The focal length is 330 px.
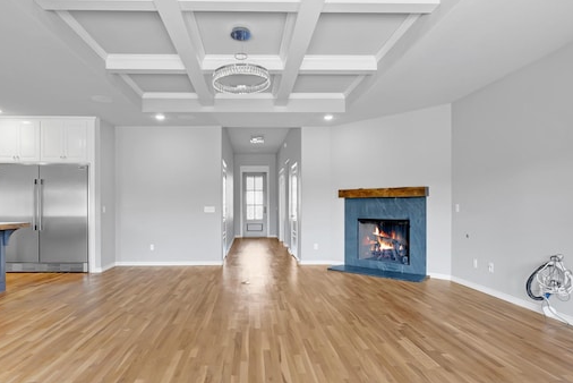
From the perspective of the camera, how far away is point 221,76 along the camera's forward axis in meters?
3.26

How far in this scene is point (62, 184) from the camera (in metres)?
5.35

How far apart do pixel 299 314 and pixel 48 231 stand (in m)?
4.68

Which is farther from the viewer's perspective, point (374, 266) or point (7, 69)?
point (374, 266)

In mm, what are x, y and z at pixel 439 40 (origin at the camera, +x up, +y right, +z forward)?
(1404, 1418, 3288)

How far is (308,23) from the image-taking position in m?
3.08

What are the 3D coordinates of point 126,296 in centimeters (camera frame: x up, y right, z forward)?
(-133, -203, 392)

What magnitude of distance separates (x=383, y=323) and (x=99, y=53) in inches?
165

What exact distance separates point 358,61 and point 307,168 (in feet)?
8.47

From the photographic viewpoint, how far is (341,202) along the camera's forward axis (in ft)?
20.9

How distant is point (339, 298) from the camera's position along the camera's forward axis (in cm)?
401

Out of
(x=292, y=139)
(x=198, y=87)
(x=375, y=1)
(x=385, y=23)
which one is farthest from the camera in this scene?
(x=292, y=139)

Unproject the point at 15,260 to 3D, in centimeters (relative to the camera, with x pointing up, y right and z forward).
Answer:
(-118, -467, 521)

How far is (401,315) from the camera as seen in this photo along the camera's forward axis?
3.44 m

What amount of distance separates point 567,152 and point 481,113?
134 centimetres

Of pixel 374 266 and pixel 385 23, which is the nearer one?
pixel 385 23

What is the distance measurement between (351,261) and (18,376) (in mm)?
5056

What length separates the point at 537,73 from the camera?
3.84m

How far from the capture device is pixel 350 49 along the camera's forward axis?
13.0 feet

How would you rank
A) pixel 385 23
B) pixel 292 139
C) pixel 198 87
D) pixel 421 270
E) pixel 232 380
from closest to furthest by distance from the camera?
pixel 232 380, pixel 385 23, pixel 198 87, pixel 421 270, pixel 292 139

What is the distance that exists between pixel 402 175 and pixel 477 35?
9.04ft

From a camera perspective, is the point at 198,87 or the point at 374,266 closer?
the point at 198,87

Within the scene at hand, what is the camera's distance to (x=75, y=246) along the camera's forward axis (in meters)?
5.33
